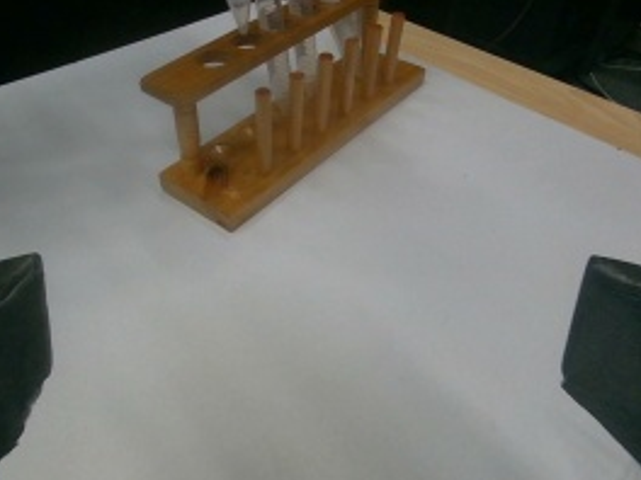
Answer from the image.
Say the depth of the point at x=122, y=255.
30.9 centimeters
Between the point at x=273, y=294 and the point at x=25, y=289, what's closest to the camera?
the point at x=25, y=289
How far is the point at x=549, y=32 away from the point at x=273, y=294?
146.7 centimeters
How far does the camera sit from the point at x=110, y=272?
29.9 centimeters
Checking: how far is the point at x=370, y=330 from my camera right now?
28.0 centimeters
which one is more distant the point at x=540, y=357 or the point at x=549, y=32
the point at x=549, y=32
How far is the point at x=110, y=272 from the point at x=540, y=357?
23.5 centimeters
